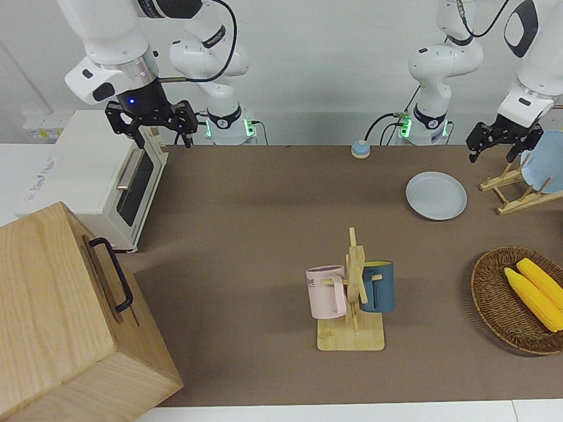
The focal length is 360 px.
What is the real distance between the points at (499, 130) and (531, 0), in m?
0.236
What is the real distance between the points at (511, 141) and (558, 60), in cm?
21.6
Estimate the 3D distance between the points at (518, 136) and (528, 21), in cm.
22.4
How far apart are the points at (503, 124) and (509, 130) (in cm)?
1.7
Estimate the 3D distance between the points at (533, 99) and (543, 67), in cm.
5.9
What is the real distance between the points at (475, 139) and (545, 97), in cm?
15.6
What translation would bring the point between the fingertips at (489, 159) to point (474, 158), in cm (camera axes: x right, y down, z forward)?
-4.7, 0.1, -2.5
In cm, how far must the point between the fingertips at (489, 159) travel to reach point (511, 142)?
7.1
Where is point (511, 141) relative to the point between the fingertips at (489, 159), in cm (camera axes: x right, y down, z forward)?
2.1, -3.1, -6.1
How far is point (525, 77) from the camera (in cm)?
64.8
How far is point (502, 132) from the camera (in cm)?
75.7
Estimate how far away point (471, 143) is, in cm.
79.2
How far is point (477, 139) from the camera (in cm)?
76.9
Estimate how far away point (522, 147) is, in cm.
80.2
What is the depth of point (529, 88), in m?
0.648
